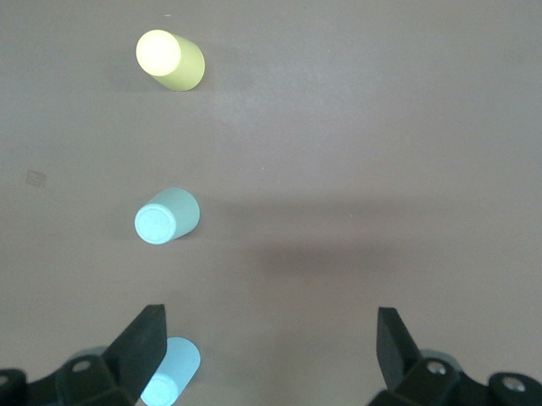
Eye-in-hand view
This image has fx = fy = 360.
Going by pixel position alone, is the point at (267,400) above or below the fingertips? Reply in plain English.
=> The point at (267,400) appears below the fingertips in the photo.
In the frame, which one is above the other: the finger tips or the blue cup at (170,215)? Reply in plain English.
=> The blue cup at (170,215) appears above the finger tips in the frame.
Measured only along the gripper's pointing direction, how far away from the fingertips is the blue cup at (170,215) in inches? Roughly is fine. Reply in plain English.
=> 12 inches ahead.
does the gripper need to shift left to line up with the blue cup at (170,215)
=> Yes.
